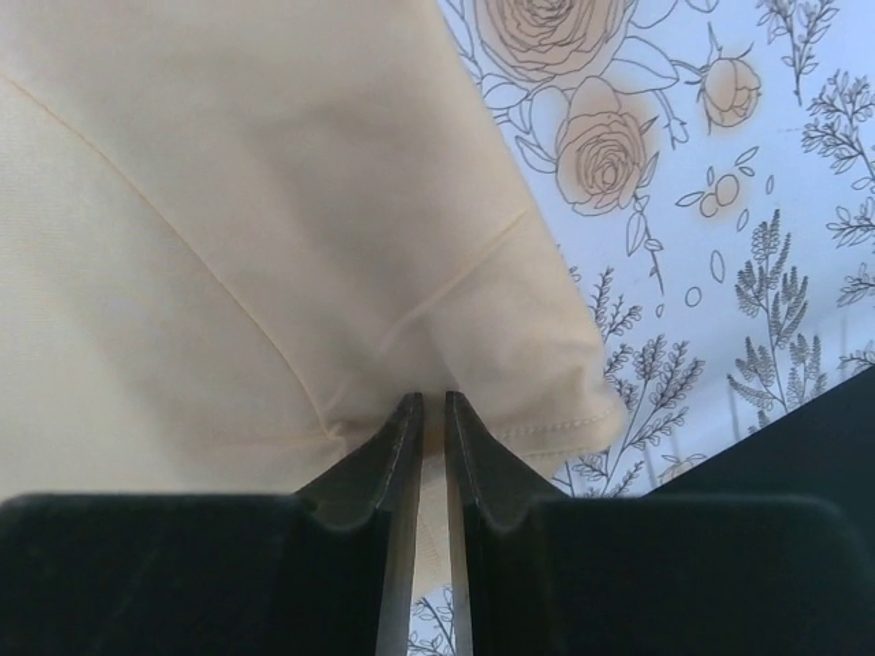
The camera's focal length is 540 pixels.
How far in front of the tool tip does the cloth at pixel (271, 226) sit along the gripper's pointing direction, ignoring sideways offset (millimetres)?
Answer:
15
How far left or right of the fingertips is the cloth at pixel (271, 226) (millimetres)?
Answer:
36 left
